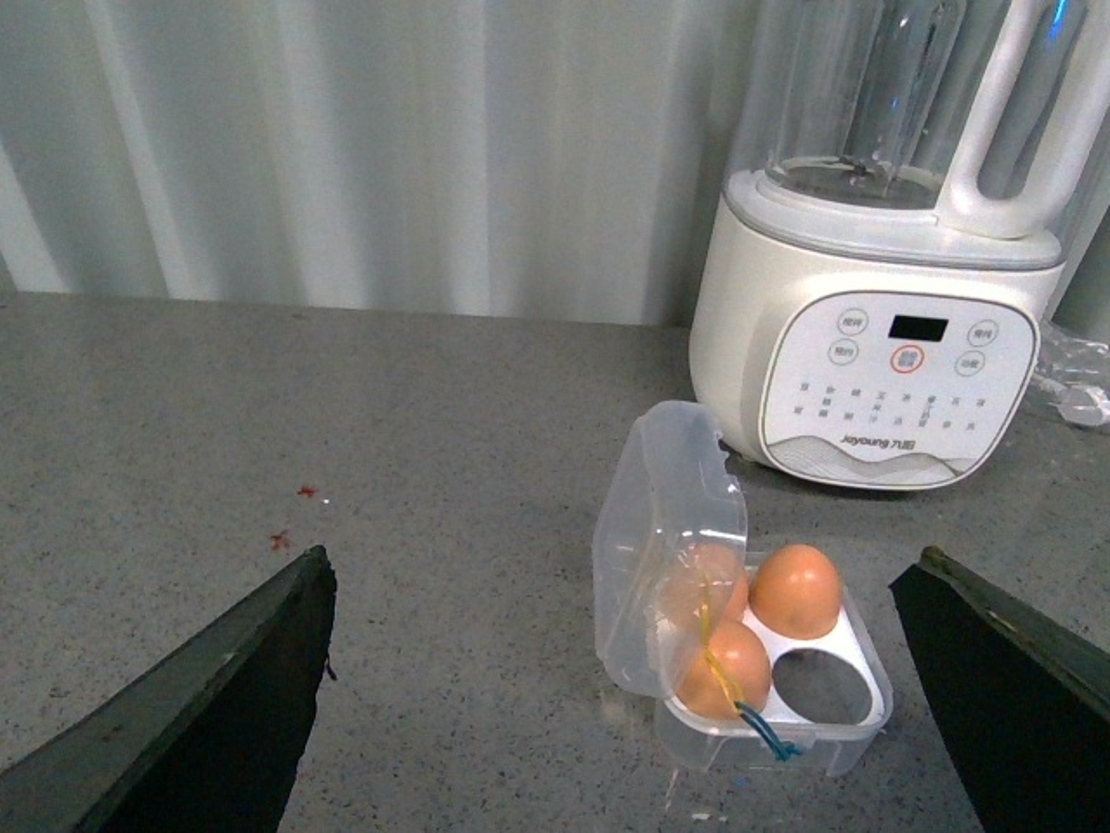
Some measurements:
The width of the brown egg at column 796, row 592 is 41 mm.
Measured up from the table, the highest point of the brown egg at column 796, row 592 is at 60 mm.
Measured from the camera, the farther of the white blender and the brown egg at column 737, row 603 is the white blender.
